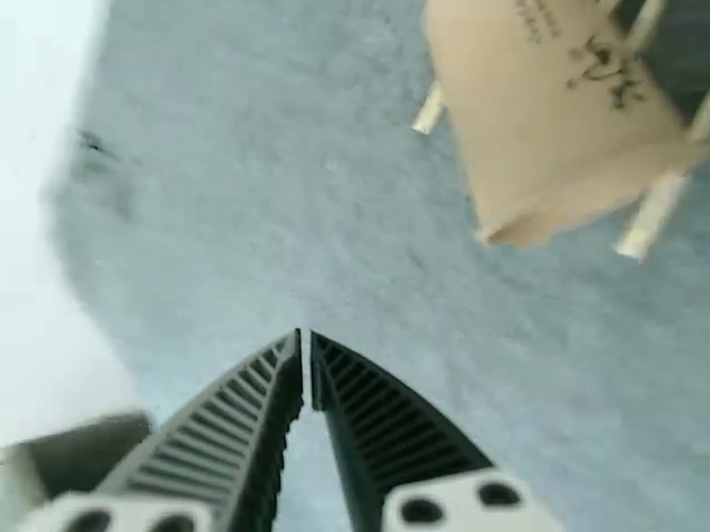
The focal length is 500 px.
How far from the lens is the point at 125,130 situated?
40.3cm

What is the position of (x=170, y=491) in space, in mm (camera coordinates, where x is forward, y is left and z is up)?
(79, 27, -36)

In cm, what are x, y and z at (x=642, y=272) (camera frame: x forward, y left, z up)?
(18.9, -11.1, -0.4)

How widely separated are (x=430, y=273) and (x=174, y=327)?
235mm

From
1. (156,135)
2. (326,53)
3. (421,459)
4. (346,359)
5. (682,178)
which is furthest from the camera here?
(156,135)

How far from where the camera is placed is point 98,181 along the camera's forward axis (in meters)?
0.44

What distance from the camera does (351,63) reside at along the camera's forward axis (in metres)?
0.26

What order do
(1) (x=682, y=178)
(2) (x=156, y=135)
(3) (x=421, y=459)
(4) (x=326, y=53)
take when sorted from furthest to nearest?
(2) (x=156, y=135) > (4) (x=326, y=53) > (1) (x=682, y=178) > (3) (x=421, y=459)

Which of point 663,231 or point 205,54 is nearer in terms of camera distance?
point 663,231

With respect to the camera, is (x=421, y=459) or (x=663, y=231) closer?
(x=421, y=459)

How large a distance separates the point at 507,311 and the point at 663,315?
0.06m

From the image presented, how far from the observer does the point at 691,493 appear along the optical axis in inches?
7.44

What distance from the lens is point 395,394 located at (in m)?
0.10

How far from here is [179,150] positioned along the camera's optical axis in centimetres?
36.4

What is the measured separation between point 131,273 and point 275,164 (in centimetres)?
19.6

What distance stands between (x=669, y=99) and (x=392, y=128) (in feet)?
0.38

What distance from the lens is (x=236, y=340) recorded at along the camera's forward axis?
1.148 feet

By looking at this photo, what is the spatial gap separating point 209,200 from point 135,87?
11.8 centimetres

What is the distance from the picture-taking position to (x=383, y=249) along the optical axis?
0.26m

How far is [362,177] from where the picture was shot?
26.4 cm

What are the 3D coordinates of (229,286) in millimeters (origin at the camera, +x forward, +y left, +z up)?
(348, 80, -18)

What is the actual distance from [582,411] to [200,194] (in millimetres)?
271
